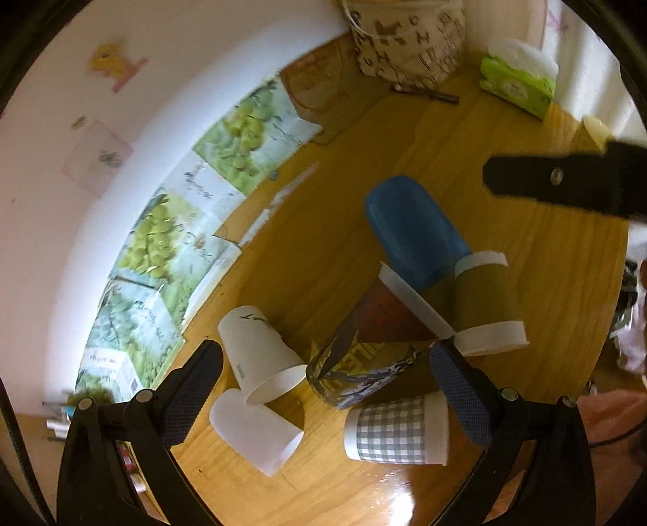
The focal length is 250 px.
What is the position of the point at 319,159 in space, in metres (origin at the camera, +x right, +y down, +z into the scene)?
(-0.006, -0.153, 0.320)

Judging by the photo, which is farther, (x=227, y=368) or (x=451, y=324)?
(x=227, y=368)

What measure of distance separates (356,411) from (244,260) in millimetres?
222

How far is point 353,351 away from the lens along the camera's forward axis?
0.176 m

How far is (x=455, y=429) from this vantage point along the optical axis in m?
0.186

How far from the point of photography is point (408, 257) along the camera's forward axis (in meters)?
0.200

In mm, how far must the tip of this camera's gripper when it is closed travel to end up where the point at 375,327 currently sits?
55

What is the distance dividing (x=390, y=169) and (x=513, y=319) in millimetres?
222

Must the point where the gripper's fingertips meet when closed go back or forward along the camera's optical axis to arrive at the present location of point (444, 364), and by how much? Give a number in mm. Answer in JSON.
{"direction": "back", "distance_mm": 38}

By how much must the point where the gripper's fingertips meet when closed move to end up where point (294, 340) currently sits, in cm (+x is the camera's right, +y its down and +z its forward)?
(-3.1, 4.0, 13.1)

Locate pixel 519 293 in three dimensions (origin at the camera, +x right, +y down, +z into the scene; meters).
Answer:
(0.206, 0.024, 0.202)

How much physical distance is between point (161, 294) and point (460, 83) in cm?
62.4

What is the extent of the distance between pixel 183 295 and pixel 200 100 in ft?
0.887

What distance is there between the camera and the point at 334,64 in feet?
1.020

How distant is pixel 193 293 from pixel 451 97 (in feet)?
1.612

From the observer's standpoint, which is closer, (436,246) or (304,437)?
(436,246)

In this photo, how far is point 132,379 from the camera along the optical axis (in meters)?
0.325

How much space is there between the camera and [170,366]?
0.995 feet

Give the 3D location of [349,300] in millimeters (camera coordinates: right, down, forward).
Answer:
(26, 30, 257)

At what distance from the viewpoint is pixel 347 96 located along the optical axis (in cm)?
34.2

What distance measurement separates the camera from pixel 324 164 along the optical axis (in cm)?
31.5

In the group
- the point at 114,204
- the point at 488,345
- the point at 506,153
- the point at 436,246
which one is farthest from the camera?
the point at 506,153

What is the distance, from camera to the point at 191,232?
340 mm

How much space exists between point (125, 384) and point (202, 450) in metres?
0.225

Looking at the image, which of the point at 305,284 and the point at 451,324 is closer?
the point at 451,324

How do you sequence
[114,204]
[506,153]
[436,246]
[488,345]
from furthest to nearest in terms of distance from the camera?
1. [506,153]
2. [114,204]
3. [436,246]
4. [488,345]

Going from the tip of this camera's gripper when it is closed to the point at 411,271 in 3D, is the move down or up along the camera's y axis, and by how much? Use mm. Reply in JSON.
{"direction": "up", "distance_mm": 34}
